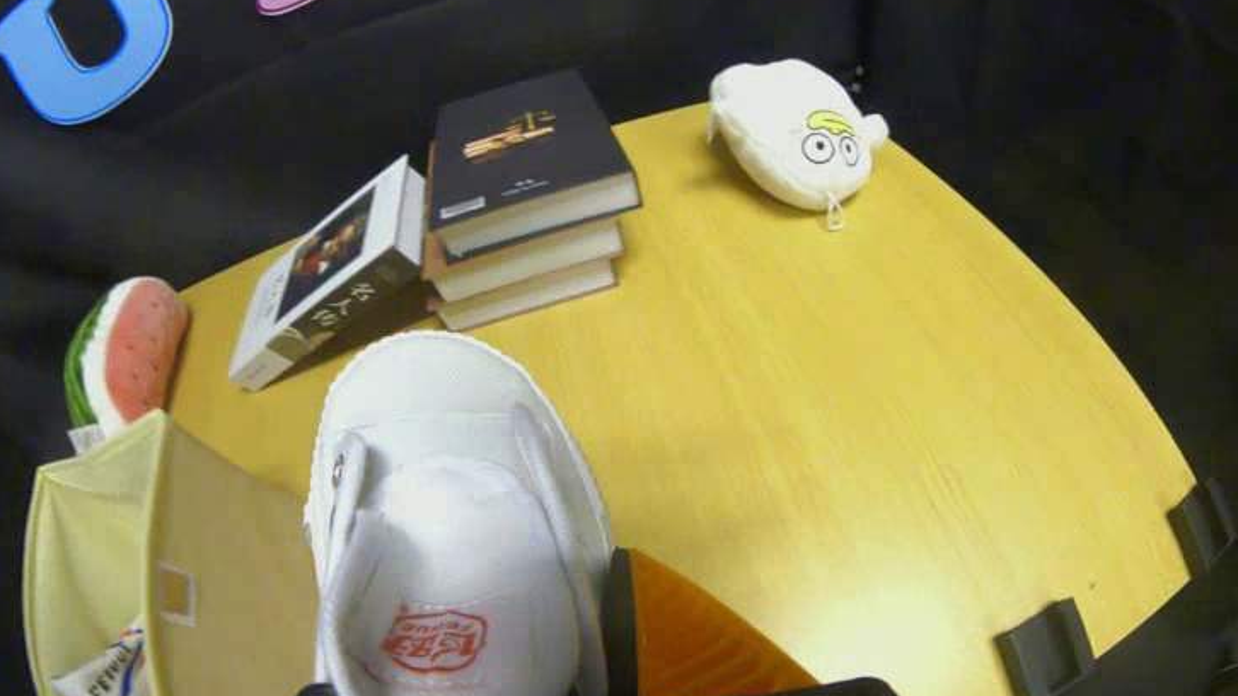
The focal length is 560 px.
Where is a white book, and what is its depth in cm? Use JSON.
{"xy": [587, 277], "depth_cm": 49.5}
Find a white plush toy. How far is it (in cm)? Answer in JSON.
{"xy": [798, 132], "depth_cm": 45.4}
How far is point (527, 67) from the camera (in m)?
0.705
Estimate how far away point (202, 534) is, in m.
0.252
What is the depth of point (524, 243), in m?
0.447
